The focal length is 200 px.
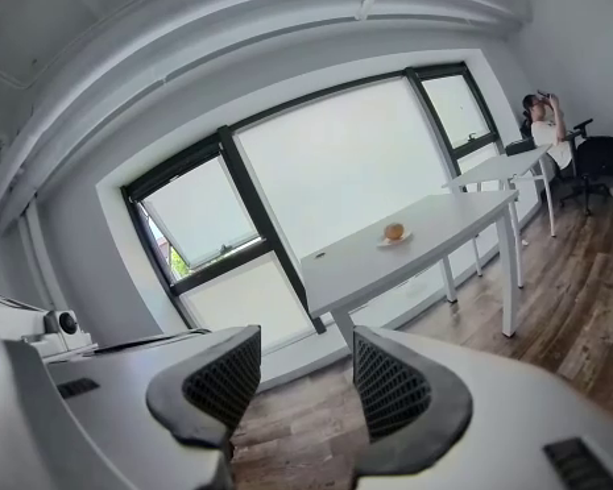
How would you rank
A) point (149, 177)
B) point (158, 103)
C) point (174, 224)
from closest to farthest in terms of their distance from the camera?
point (158, 103), point (149, 177), point (174, 224)

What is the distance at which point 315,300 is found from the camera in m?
0.577

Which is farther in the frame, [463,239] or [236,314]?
[236,314]

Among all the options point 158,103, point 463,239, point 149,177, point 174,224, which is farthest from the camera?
point 174,224

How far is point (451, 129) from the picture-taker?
1.422 meters

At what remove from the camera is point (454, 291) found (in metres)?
1.178

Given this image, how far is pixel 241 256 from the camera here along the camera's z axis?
52.94 inches

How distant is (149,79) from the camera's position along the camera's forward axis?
2.073 feet

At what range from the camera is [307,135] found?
1326 mm

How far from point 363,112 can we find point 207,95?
113.8cm

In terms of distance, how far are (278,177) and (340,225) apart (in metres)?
0.579

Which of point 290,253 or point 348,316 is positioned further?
point 290,253

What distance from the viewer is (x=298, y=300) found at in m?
1.511

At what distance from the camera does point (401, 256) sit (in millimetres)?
587

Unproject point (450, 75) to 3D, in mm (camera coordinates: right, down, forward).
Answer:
(1437, -1629, 1298)

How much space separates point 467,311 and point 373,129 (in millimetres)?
1470

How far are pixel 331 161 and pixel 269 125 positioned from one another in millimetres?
529

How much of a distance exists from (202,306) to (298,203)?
109.6 centimetres

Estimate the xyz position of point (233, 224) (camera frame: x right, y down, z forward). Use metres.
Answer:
(-0.574, -0.157, 1.514)

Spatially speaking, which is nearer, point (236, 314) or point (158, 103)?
point (158, 103)

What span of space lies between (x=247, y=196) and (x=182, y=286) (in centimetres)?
83.3

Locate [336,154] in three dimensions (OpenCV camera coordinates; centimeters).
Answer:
(22.8, -66.8, 137.5)

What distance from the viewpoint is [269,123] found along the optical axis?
1278mm
